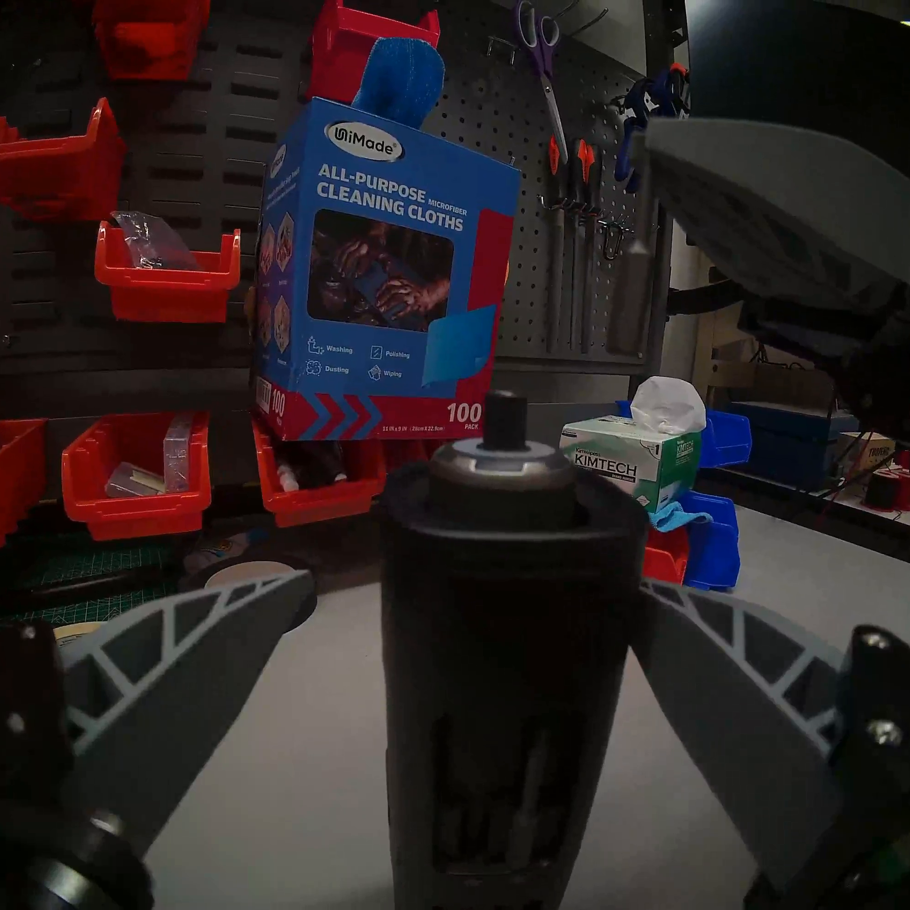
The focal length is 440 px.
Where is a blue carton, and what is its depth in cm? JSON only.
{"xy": [386, 219], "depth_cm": 30.9}
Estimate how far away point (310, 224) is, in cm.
28.5
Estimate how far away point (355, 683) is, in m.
0.304
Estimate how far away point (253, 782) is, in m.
0.218
